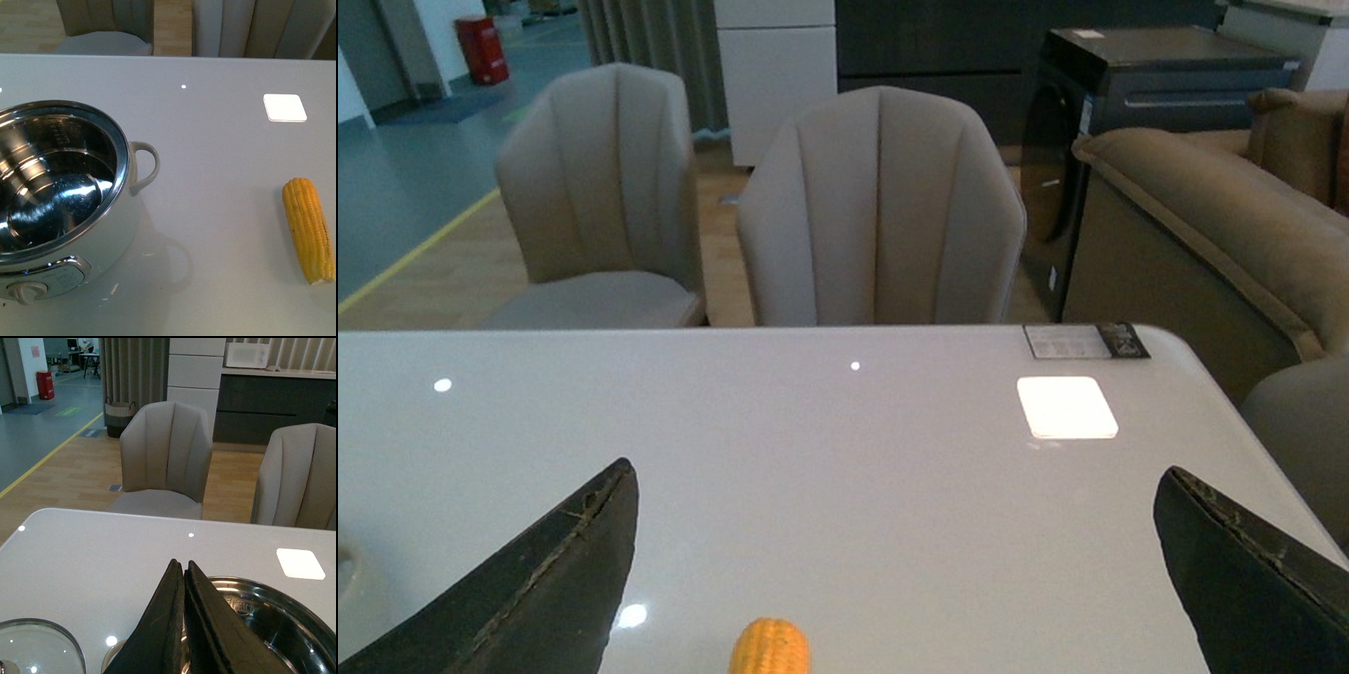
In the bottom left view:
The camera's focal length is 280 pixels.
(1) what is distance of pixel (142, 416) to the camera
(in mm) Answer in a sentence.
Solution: The range from the camera to pixel (142, 416) is 1431 millimeters.
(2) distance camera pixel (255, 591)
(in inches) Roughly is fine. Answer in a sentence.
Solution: The camera sees pixel (255, 591) at a depth of 15 inches.
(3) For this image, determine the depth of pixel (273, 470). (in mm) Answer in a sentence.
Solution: Relative to the camera, pixel (273, 470) sits at a depth of 1107 millimeters.
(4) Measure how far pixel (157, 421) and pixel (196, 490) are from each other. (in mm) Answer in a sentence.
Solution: The 3D distance between pixel (157, 421) and pixel (196, 490) comes to 408 millimeters.
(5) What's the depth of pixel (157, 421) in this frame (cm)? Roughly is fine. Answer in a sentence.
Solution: Pixel (157, 421) sits 145 centimeters from the camera.
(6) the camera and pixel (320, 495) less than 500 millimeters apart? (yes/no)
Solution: No.
